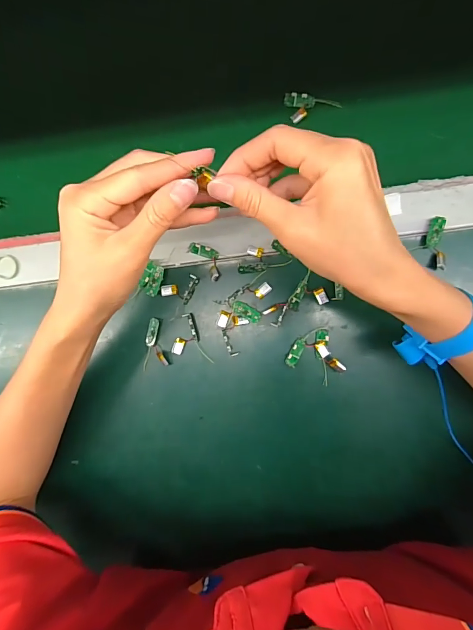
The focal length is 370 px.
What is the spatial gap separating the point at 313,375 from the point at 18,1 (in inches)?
23.69

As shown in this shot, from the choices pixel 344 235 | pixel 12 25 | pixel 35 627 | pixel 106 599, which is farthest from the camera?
pixel 12 25

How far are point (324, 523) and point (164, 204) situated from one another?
0.315m

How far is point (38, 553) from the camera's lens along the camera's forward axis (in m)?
0.281

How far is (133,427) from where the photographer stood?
0.367m

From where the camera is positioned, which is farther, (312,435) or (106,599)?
(312,435)

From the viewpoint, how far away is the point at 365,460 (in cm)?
34.9

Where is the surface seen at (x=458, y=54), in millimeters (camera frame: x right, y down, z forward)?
(377, -442, 629)

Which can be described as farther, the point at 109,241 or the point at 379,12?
the point at 379,12

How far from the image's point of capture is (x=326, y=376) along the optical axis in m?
0.352

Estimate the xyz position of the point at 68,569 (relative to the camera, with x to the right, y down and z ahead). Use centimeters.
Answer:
(-13.2, 20.0, 29.1)

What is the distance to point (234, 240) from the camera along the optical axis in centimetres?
35.6

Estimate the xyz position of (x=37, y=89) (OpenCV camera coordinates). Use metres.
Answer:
(-0.291, -0.330, 0.541)

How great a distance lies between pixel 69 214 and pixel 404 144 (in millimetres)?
343

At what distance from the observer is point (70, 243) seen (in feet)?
0.729

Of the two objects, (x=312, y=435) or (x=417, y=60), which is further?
(x=417, y=60)

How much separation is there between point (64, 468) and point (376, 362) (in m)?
0.327

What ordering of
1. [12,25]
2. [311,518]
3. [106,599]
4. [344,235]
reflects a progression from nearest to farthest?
[344,235] → [106,599] → [311,518] → [12,25]

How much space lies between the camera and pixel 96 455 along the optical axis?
0.369 meters

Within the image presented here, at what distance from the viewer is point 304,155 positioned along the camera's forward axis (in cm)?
19.9

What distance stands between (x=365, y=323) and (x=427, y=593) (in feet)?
0.682

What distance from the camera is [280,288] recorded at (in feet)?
1.161

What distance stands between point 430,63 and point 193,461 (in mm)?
778
